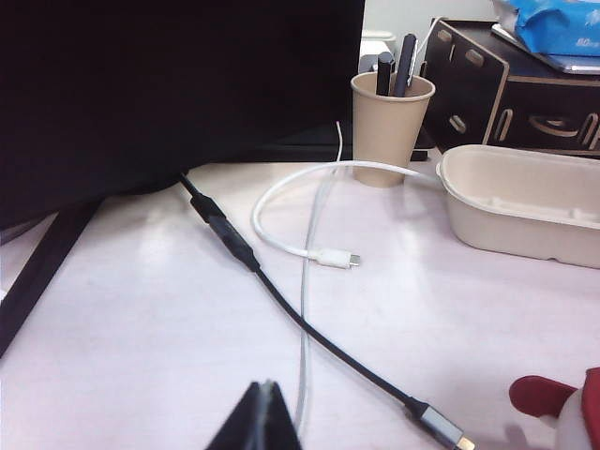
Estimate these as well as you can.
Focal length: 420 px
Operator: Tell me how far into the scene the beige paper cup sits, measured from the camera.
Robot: 372 millimeters
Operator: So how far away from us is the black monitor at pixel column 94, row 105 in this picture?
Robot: 264 millimeters
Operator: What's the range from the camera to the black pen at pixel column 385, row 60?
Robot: 320 millimeters
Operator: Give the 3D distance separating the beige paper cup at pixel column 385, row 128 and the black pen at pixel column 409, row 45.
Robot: 85 millimeters
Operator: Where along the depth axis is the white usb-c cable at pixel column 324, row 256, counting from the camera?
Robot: 314 millimeters
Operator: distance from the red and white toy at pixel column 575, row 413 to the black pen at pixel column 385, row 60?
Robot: 255 millimeters
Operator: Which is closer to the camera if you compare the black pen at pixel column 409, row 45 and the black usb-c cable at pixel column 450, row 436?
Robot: The black usb-c cable
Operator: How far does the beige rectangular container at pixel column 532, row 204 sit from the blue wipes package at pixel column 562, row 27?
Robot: 151 millimeters
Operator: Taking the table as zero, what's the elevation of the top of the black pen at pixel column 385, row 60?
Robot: 125 millimeters
